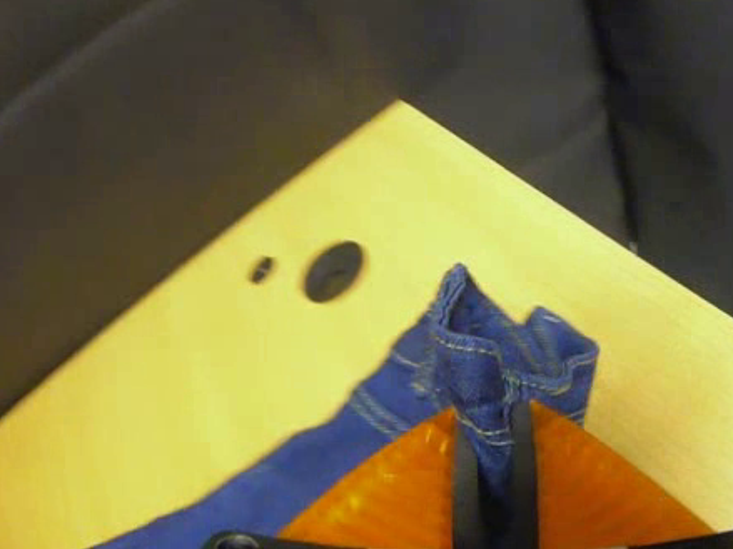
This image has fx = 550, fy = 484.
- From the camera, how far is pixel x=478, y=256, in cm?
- Approximately 27.2 centimeters.
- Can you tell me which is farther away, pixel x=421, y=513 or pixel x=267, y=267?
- Pixel x=267, y=267.
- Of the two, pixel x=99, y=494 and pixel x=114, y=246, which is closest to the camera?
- That's pixel x=99, y=494.
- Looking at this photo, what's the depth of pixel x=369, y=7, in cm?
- I'd say 34.4 centimeters.
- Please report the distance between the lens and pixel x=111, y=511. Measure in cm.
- It's 27.6 centimeters away.
